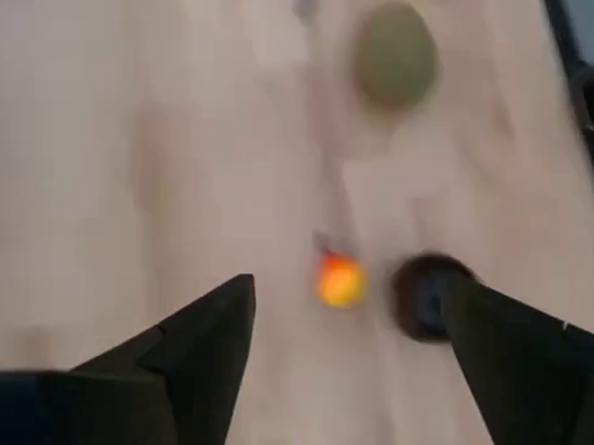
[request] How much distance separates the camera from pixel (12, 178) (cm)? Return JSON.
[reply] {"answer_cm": 27.8}
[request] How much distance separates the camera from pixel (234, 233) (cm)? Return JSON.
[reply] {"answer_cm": 28.0}
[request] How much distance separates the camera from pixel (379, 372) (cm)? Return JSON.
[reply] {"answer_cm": 26.9}
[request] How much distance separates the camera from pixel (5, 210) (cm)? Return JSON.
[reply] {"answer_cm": 27.4}
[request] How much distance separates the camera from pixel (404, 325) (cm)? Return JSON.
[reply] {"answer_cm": 24.9}
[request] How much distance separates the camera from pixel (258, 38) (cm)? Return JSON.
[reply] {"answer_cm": 30.7}
